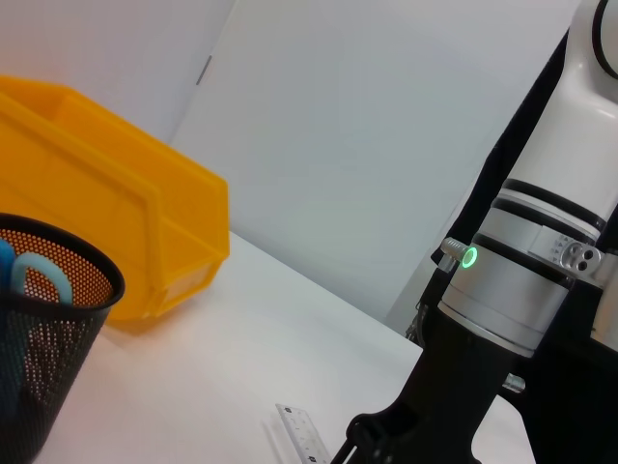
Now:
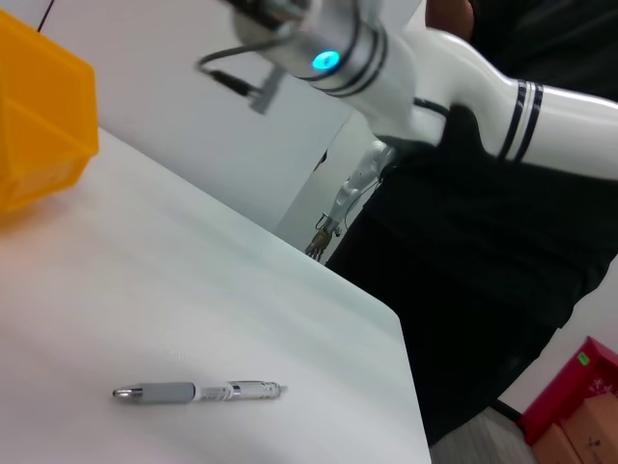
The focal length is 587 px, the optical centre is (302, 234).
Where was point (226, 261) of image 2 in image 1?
[343, 354]
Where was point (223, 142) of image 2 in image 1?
[334, 234]
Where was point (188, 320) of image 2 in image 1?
[314, 418]
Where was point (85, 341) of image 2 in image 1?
[226, 442]
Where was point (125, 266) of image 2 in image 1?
[253, 363]
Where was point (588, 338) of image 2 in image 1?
out of view
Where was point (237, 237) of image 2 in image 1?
[350, 328]
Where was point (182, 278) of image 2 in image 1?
[304, 374]
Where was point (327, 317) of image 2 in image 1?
hidden
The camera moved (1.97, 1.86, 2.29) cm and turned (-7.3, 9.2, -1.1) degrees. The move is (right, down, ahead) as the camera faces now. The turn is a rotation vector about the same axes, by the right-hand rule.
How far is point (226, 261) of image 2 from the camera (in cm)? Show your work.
Same point in image 1: (343, 354)
Lens distortion: small
Corrected for the turn = (343, 354) rotated by (7.3, -9.2, 1.1) degrees = (247, 278)
Parallax in x = 247 − 226 = 21 px
Pixels from centre = 247 − 302 = -55 px
Depth = (focal length × move right − pixels from centre × move ahead) ÷ parallax = (587 × 1.97 − (-55) × 2.29) ÷ 21 = (1156.39 − (-125.95)) ÷ 21 = 1282.34 ÷ 21 = 61.1 cm
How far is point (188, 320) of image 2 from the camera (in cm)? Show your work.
Same point in image 1: (314, 418)
Lens distortion: small
Corrected for the turn = (314, 418) rotated by (7.3, -9.2, 1.1) degrees = (217, 339)
Parallax in x = 217 − 188 = 29 px
Pixels from centre = 217 − 302 = -85 px
Depth = (focal length × move right − pixels from centre × move ahead) ÷ parallax = (587 × 1.97 − (-85) × 2.29) ÷ 29 = (1156.39 − (-194.65)) ÷ 29 = 1351.04 ÷ 29 = 46.6 cm
